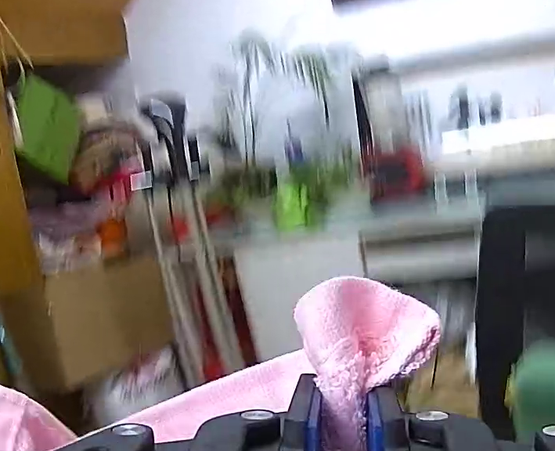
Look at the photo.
(1) What distance is the point at (50, 131) from the camera at?
Solution: 7.0ft
(2) Let me check the distance from the point at (98, 116) to the point at (454, 182).
Solution: 4.9ft
(3) Which is the more distant of the point at (197, 156) and the point at (209, 66)?
Solution: The point at (209, 66)
(4) I need to know which of the point at (98, 116) and the point at (343, 250) is farther from the camera.
Solution: The point at (98, 116)
(5) Need depth of the point at (454, 182) from the camera.
Solution: 6.0ft
(6) The point at (409, 14) is how far from the camera?
Solution: 6.4ft
(7) how far apart the point at (197, 156) and the point at (50, 131)
Solution: 2.8ft
